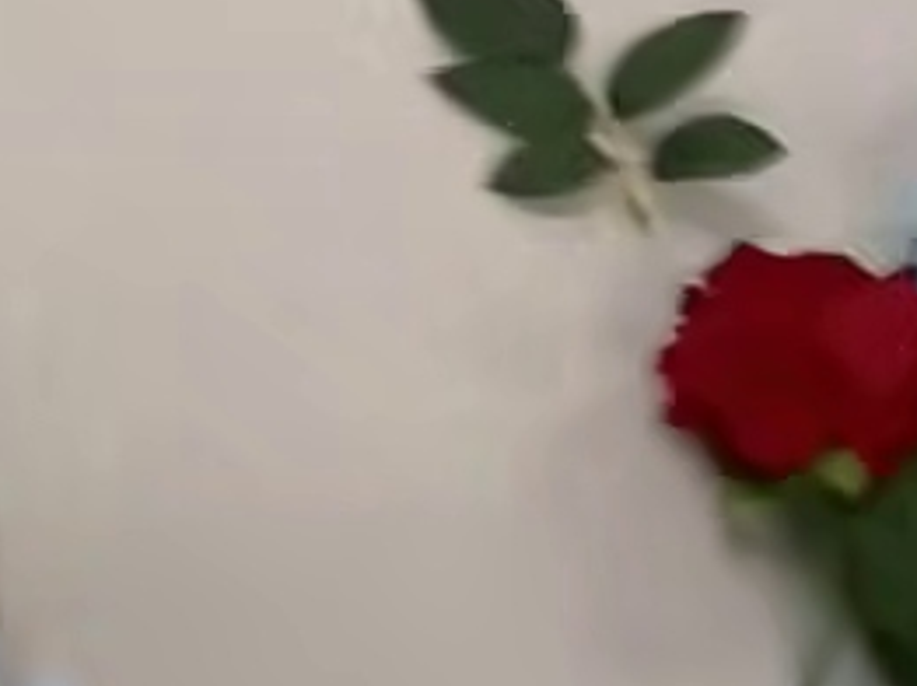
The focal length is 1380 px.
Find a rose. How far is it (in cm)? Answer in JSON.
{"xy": [764, 369], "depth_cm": 37.1}
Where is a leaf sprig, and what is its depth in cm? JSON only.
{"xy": [512, 50], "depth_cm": 50.0}
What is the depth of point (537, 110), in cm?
48.5
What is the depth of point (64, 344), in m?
0.390
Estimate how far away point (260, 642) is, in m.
0.346
